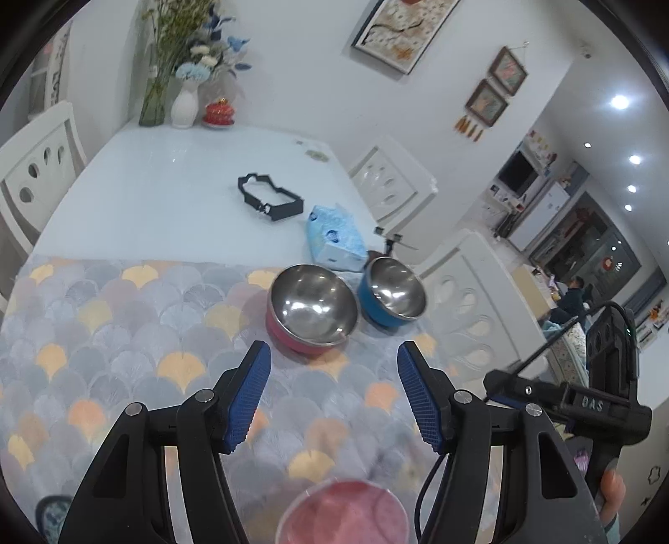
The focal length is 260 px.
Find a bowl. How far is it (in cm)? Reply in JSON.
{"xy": [312, 306], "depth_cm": 35.5}
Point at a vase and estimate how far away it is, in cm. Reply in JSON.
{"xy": [187, 104], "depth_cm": 55.9}
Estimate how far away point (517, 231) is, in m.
3.99
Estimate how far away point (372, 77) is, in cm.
74.5
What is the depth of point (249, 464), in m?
0.21
